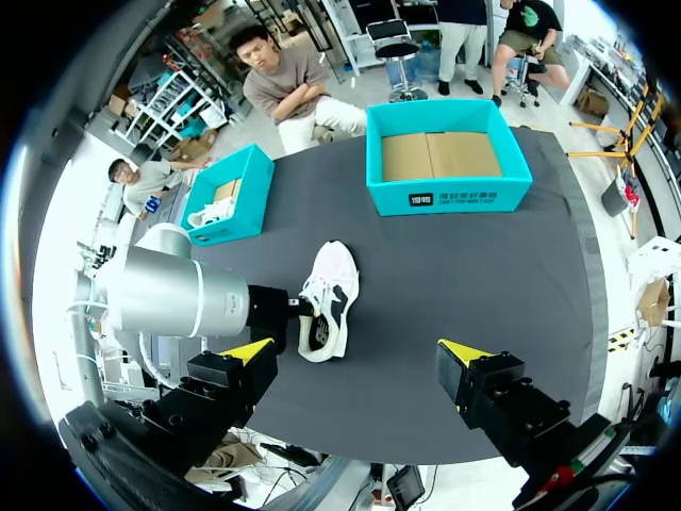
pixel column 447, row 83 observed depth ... 1507mm
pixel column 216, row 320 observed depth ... 224mm
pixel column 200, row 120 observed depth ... 2503mm
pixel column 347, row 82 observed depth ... 2061mm
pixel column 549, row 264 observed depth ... 410mm
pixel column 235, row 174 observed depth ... 781mm
